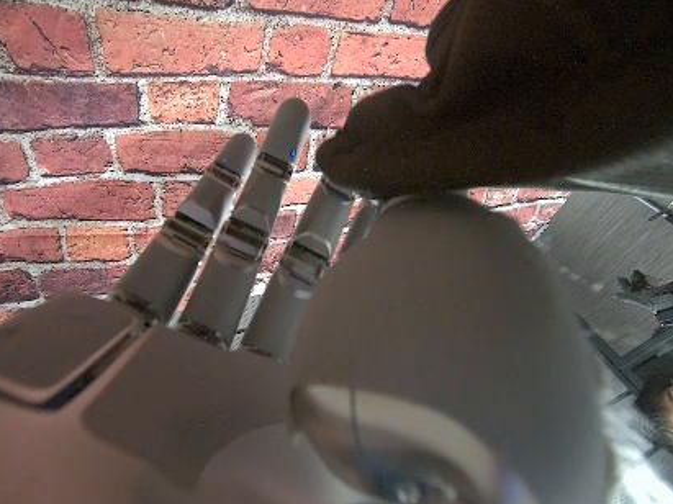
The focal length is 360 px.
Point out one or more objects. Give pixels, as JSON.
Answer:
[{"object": "backpack fabric", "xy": [611, 58]}]

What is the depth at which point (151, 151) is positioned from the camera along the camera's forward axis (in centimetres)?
47.2

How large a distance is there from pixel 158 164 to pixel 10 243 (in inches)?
9.41

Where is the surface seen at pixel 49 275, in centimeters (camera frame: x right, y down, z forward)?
(-45.3, 3.5, 52.1)

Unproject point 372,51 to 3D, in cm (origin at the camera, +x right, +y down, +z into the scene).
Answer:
(4.6, -25.5, 52.4)

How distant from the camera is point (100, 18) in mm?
356

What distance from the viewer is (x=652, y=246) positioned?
1.676 metres

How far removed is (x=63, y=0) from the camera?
333 mm

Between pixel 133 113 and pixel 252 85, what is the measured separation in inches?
6.11

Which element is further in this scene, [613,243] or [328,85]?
[613,243]

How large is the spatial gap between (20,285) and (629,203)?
2.107 metres

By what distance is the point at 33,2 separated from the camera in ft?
1.064

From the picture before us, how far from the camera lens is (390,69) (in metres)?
0.559

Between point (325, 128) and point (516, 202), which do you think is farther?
point (516, 202)

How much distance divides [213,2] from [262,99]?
0.124m

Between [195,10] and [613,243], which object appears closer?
[195,10]

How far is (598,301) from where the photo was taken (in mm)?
1858

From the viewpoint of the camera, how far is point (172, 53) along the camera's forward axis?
40.7 cm
